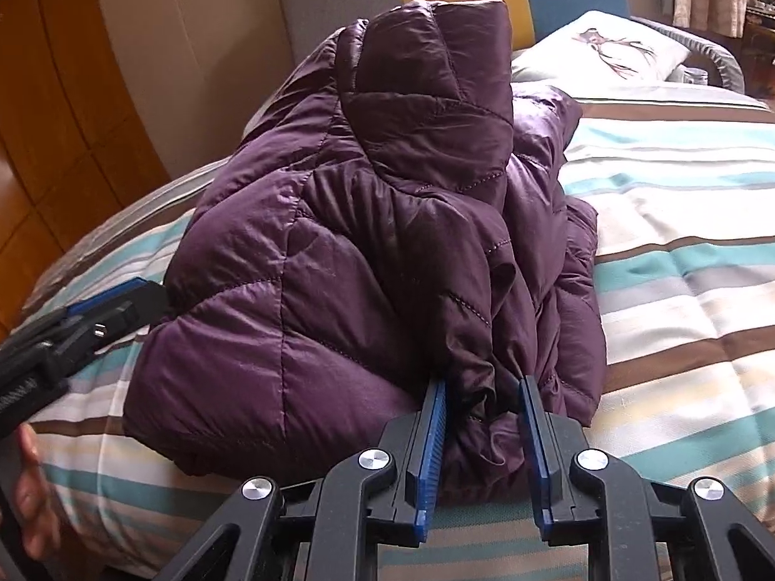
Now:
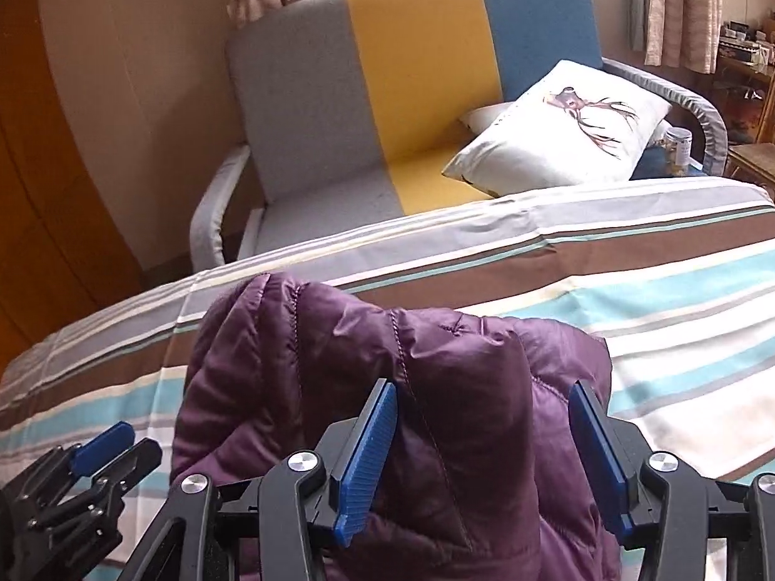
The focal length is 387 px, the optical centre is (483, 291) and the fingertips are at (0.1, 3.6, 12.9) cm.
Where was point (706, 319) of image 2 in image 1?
[690, 152]
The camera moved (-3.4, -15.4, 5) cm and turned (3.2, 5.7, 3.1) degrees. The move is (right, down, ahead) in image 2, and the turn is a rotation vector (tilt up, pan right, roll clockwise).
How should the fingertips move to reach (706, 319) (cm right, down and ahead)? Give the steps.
Same point in image 1: (690, 152)
Lens distortion: too large to triangulate
Depth by eye ≈ 30.1 cm
Right of the camera ≈ 19.8 cm
Down from the camera ≈ 2.5 cm
From the fingertips = (right, down, depth) − fingertips = (19.8, 2.5, 30.1) − (0.1, 3.6, 12.9) = (19.7, -1.1, 17.2) cm
Would closing now pinch that exact spot? no
